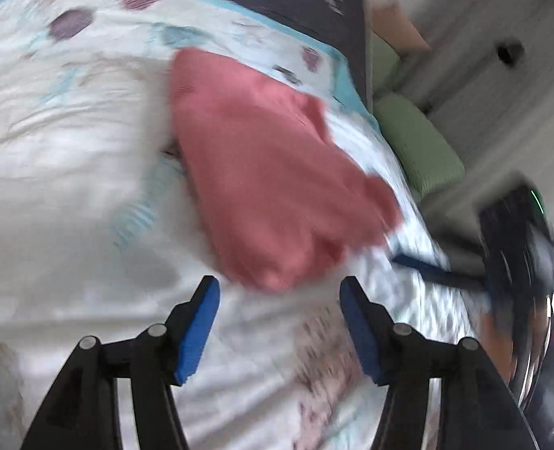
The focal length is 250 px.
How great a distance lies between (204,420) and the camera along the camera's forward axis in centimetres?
8.3

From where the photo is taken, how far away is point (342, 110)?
2.376ft

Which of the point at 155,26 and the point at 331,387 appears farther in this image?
the point at 155,26

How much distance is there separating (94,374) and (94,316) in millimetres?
47

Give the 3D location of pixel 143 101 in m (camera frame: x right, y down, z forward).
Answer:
(-0.121, -0.111, 0.180)

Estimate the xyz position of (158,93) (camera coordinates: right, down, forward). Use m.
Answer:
(-0.115, -0.126, 0.196)

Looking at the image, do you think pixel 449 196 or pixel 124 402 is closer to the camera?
pixel 124 402

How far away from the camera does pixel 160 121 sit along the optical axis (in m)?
0.18

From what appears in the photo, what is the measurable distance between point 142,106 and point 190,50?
0.09m

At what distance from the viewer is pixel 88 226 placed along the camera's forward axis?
10.7 cm

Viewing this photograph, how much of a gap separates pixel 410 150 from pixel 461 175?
276 mm

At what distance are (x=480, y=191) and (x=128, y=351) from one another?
1334 millimetres

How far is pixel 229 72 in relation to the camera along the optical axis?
0.21 m

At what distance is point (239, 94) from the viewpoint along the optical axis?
0.21 metres

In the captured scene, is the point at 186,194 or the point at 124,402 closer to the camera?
the point at 124,402

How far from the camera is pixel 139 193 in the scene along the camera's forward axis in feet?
0.45

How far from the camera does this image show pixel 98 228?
11.1 cm
